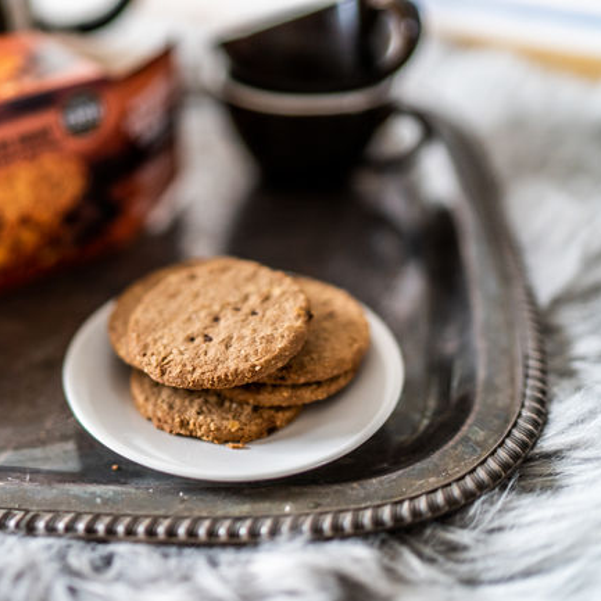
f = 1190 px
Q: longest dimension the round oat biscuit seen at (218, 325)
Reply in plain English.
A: I make the round oat biscuit seen at (218, 325) about 66 millimeters.
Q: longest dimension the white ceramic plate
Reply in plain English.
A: I make the white ceramic plate about 113 millimeters.
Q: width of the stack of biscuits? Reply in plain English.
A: It's about 91 millimeters across.
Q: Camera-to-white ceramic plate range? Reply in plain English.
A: Looks like 412 millimeters.
